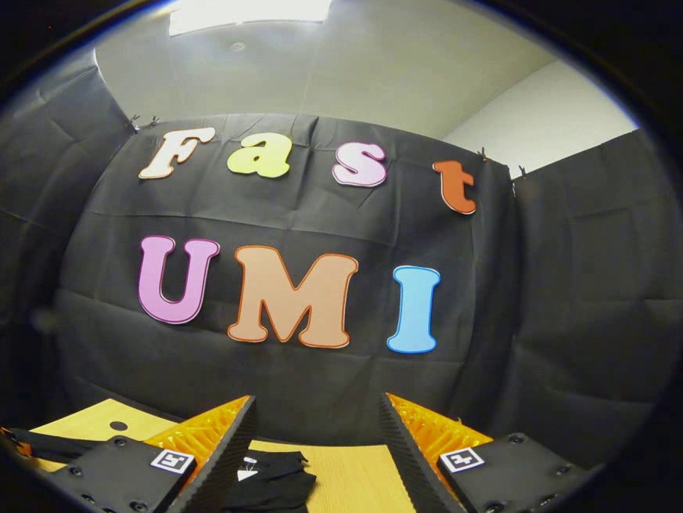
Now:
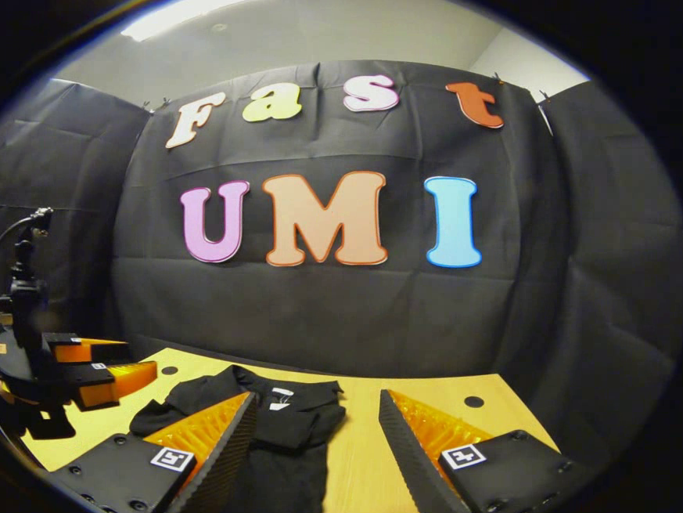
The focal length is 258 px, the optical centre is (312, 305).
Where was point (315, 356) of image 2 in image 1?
[271, 428]
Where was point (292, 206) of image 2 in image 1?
[262, 281]
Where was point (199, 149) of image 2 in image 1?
[172, 190]
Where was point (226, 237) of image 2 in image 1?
[185, 299]
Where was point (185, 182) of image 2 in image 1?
[150, 225]
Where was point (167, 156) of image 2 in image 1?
[137, 187]
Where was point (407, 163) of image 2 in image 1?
[381, 249]
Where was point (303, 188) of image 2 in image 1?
[276, 263]
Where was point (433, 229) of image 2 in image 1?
[396, 317]
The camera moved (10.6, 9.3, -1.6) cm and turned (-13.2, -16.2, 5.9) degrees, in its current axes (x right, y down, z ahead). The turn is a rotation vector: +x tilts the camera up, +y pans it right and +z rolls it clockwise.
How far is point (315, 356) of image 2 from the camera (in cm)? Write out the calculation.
Same point in image 1: (271, 428)
Lens distortion: too large to triangulate
Depth ~ 86.1 cm
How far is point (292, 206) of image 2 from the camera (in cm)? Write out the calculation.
Same point in image 1: (262, 281)
Lens distortion: too large to triangulate
Depth ~ 77.2 cm
